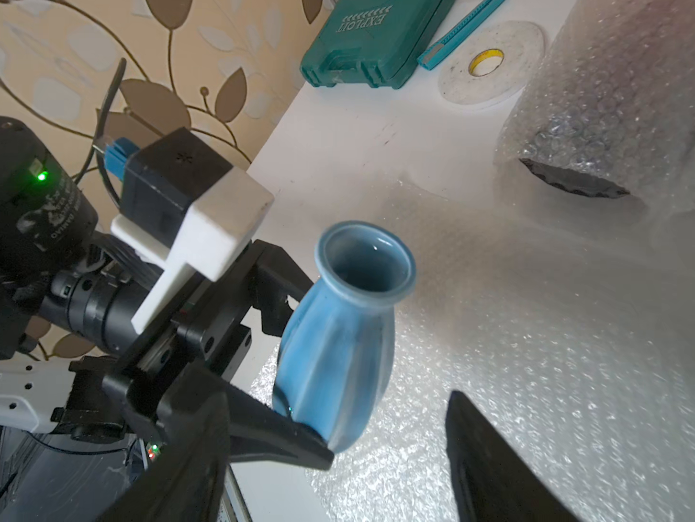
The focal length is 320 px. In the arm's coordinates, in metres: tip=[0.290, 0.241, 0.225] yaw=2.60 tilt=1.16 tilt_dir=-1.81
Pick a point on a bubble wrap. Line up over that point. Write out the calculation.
Bubble wrap: at (597, 355)
Where the gripper would land: (495, 446)
Offset right in the picture ≈ 0.082 m
Offset up in the picture ≈ 0.049 m
Picture right, in the arm's axes = (cos(yaw), sin(yaw)) = (cos(2.60), sin(2.60)) = (-0.857, 0.516)
Picture up, in the arm's axes = (-sin(yaw), cos(yaw)) = (-0.516, -0.857)
Move = offset right × picture right + offset up × picture up = 0.082 × (-0.857, 0.516) + 0.049 × (-0.516, -0.857) = (-0.096, 0.000) m
Target = tip + move = (0.290, 0.241) + (-0.096, 0.000) = (0.194, 0.241) m
Distance to move = √((-0.096)² + 0.000²) = 0.096 m
Lined up before moving (within 0.02 m)? 0.096 ≥ 0.02, so no
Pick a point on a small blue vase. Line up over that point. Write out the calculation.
Small blue vase: at (339, 335)
Where the gripper would land: (495, 446)
Offset right in the picture ≈ -0.007 m
Offset up in the picture ≈ 0.027 m
Picture right, in the arm's axes = (cos(yaw), sin(yaw)) = (cos(2.60), sin(2.60)) = (-0.857, 0.516)
Picture up, in the arm's axes = (-sin(yaw), cos(yaw)) = (-0.516, -0.857)
Move = offset right × picture right + offset up × picture up = -0.007 × (-0.857, 0.516) + 0.027 × (-0.516, -0.857) = (-0.008, -0.027) m
Target = tip + move = (0.290, 0.241) + (-0.008, -0.027) = (0.282, 0.214) m
Distance to move = √((-0.008)² + (-0.027)²) = 0.028 m
Lined up before moving (within 0.02 m)? 0.028 ≥ 0.02, so no
